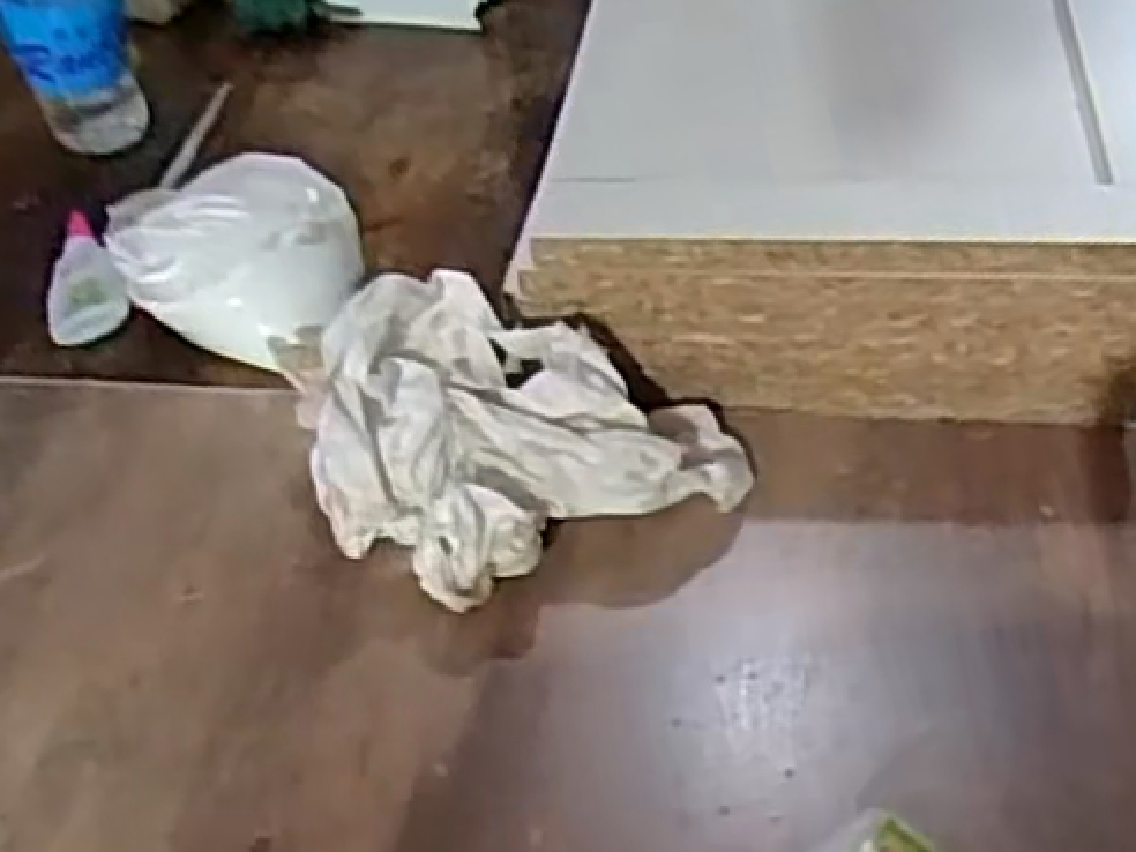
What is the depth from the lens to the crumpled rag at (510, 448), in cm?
56.3
